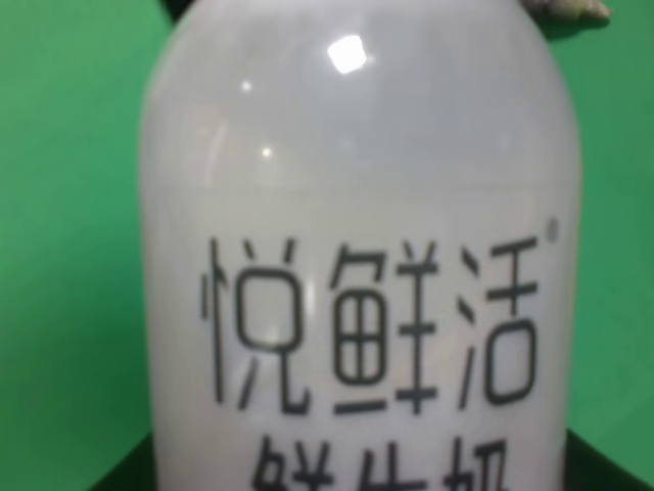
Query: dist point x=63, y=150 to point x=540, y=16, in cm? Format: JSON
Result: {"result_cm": 30.3}
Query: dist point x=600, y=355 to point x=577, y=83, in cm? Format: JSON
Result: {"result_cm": 16.9}
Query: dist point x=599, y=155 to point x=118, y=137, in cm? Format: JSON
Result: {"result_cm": 28.7}
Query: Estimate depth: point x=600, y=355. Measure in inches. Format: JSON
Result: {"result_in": 13.3}
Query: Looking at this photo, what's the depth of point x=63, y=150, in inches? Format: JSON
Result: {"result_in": 14.6}
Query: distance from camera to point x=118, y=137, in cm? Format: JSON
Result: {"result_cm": 37.3}
